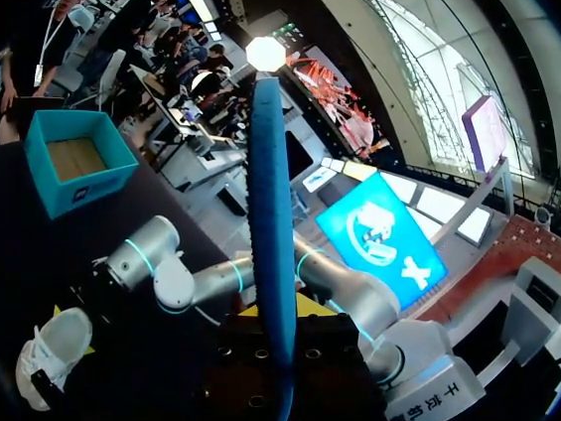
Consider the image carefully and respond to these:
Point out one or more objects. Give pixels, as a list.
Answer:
- insole (272, 269)

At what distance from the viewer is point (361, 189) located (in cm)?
155.0

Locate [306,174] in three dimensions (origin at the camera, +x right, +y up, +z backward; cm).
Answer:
(84.5, 119.5, -682.7)

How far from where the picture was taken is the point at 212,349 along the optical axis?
55.9cm

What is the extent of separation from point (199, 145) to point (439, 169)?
17.907 feet

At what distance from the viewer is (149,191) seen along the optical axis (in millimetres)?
808

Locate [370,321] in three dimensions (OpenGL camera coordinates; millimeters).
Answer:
(147, -183, -289)

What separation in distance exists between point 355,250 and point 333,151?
5.98 meters

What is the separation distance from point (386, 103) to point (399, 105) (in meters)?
0.44

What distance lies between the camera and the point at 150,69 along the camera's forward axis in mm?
1900

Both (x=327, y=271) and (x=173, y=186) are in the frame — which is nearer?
(x=327, y=271)

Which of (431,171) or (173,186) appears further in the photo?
(431,171)

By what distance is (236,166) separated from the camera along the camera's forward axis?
3994mm

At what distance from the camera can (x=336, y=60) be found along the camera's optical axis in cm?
484.6

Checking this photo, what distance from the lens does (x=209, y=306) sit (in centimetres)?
69.7

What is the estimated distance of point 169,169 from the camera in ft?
7.84

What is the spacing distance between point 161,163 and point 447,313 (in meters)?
3.49

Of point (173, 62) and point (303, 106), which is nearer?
point (173, 62)
